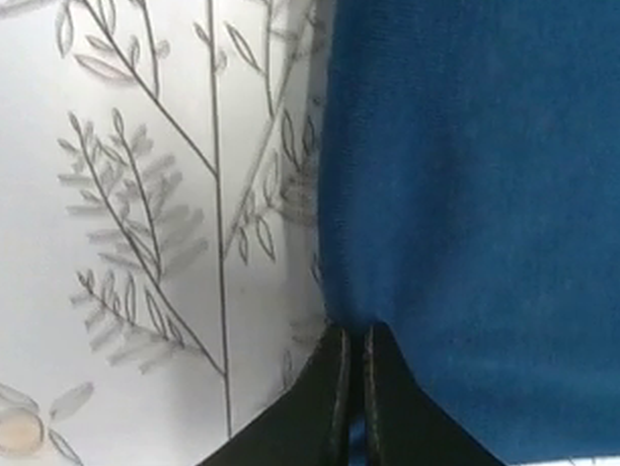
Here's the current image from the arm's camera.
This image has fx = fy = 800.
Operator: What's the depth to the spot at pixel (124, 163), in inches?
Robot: It's 5.3 in away.
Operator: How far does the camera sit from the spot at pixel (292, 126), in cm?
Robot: 13.7 cm or so.
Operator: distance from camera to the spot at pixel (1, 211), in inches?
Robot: Roughly 5.2 in.
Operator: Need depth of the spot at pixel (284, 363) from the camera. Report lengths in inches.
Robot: 6.0 in.
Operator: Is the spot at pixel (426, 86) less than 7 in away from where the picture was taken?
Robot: yes
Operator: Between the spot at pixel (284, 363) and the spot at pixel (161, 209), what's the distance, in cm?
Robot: 3.9 cm
